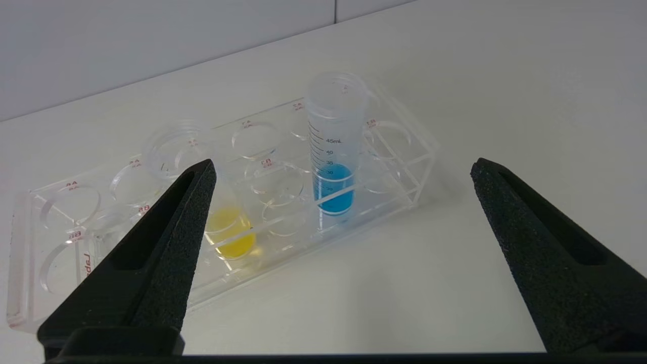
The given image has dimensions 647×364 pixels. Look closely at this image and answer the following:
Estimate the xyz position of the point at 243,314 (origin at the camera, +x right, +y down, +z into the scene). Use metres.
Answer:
(-0.052, 0.091, 0.221)

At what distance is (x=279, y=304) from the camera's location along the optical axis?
0.22m

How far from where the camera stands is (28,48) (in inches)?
11.17

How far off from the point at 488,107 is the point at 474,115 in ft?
0.06

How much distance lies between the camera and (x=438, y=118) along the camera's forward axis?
1.048 feet

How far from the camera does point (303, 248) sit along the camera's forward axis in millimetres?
245

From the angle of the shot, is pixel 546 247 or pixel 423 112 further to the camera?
pixel 423 112

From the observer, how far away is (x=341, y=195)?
0.21 m

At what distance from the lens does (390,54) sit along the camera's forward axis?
1.226 ft

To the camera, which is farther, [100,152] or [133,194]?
[100,152]

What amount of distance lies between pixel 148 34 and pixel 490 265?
367 millimetres

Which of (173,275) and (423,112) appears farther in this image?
(423,112)

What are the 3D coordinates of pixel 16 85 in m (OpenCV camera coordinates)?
(-0.283, -0.088, 0.302)

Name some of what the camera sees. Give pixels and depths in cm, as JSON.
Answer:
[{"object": "yellow-liquid tube", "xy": [230, 234], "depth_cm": 20.1}]

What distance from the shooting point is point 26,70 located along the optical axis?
296 millimetres

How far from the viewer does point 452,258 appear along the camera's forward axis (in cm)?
24.0

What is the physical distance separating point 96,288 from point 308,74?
12.59 inches

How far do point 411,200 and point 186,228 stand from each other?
0.21 m
